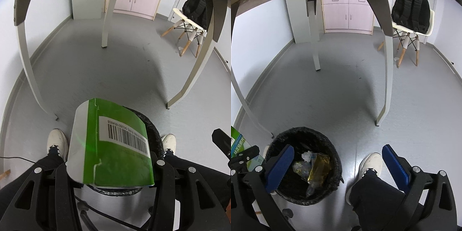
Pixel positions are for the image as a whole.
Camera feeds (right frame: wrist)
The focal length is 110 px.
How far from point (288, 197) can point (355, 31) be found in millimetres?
2016

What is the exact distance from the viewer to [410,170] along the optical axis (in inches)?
2.75

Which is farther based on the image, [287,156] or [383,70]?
[383,70]

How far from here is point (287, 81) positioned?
0.807 meters

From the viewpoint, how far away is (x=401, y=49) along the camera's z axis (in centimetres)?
119.1

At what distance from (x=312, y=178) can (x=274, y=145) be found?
0.213m

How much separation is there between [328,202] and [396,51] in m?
1.627

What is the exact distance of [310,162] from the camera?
0.475 meters

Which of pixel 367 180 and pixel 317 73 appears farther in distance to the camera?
pixel 317 73

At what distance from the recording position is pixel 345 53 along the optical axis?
1.027 m

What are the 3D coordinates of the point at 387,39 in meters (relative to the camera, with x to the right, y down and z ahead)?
(0.104, -0.185, 0.206)

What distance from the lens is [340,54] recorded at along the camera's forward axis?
1011 mm

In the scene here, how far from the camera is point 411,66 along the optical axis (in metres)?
0.998

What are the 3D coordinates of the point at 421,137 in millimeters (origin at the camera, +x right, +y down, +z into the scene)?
(505, 144, 593)

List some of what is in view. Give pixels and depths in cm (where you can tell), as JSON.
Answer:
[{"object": "black trash bin", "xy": [303, 165], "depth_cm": 43.3}, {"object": "white chair", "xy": [407, 33], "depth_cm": 68.7}, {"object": "black backpack", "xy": [410, 14]}, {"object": "yellow-brown wrapper", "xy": [319, 169], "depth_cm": 40.6}, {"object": "white paper wad", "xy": [306, 155], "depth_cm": 47.3}]

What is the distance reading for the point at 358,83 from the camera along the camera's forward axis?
2.605 ft

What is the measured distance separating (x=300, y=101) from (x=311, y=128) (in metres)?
0.228

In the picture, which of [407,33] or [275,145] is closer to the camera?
[275,145]
